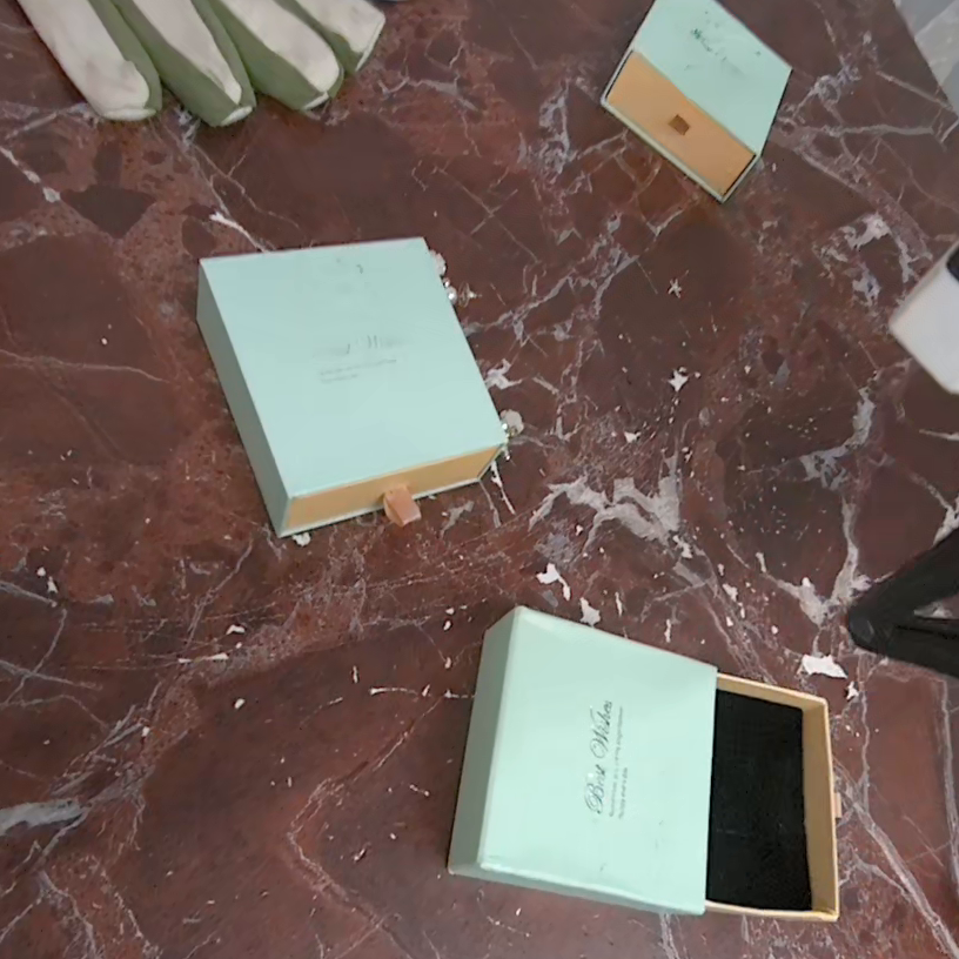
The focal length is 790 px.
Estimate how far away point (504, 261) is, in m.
0.396
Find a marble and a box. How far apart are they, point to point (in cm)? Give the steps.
Marble: pixel (17, 740), depth ≈ 25.2 cm
Box: pixel (644, 776), depth ≈ 30.1 cm
Difference in the image plane ≈ 20.8 cm
Depth difference = 30.1 − 25.2 = 4.9 cm
Total distance = √(difference in the image plane² + depth difference²) = √(20.8² + 4.9²) = 21.4 cm
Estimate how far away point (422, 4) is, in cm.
42.7
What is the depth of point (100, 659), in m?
0.269
